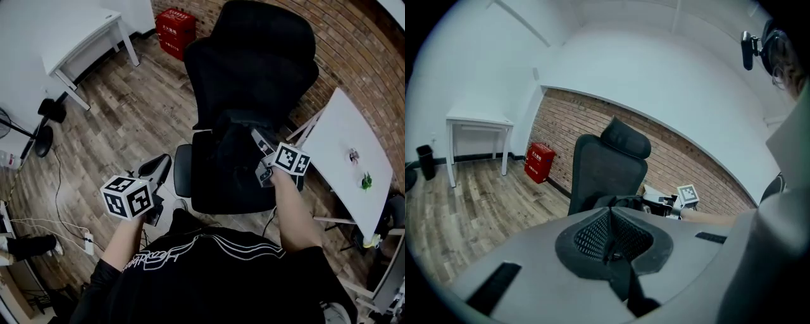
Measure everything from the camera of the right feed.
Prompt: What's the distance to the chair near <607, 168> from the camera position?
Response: 50.2 cm

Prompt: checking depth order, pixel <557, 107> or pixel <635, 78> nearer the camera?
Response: Pixel <635, 78>

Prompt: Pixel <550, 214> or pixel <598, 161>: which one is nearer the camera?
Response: Pixel <598, 161>

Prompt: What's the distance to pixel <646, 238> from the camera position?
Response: 5.8 cm

